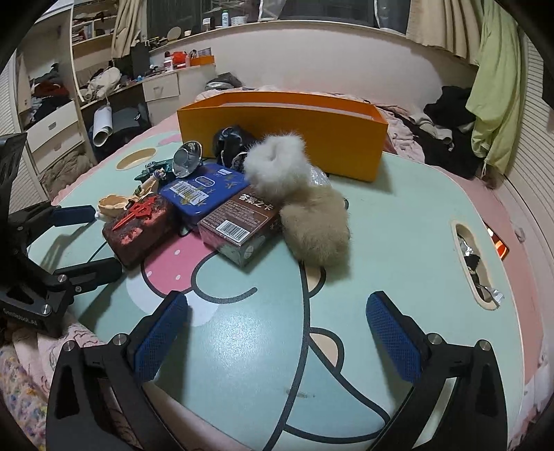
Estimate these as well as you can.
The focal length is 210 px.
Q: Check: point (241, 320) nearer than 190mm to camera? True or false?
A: true
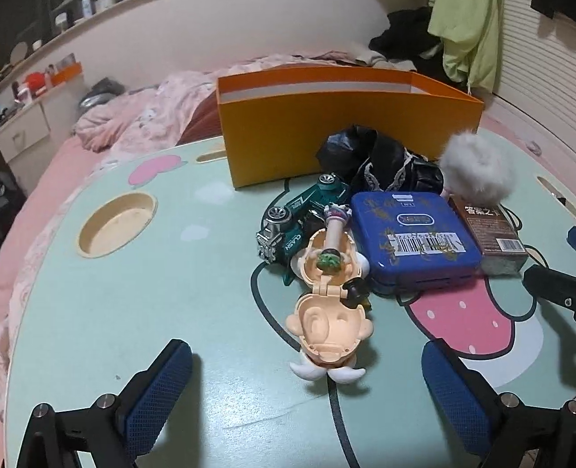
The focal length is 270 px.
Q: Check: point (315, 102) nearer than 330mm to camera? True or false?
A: true
